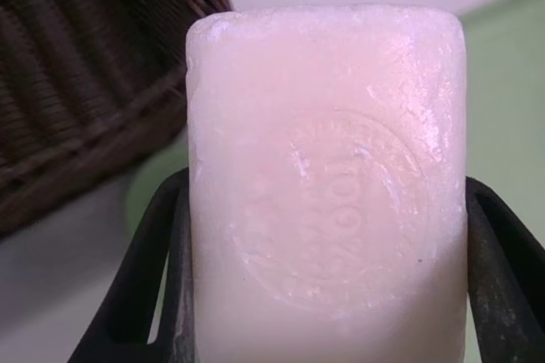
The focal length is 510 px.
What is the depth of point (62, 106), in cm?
28.5
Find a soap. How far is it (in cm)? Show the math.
Position in the image: (326, 85)
Endpoints: (190, 209), (464, 202)
Span in pixels = √((464 − 190)² + (209 − 202)²) = 274 px
Physical span ≈ 6.1 cm
Depth = focal length × physical span / span in pixels = 510 × 6.1 / 274 = 11.4 cm
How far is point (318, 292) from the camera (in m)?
0.11
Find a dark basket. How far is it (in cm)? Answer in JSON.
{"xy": [28, 13], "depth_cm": 30.0}
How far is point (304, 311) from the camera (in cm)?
11.0
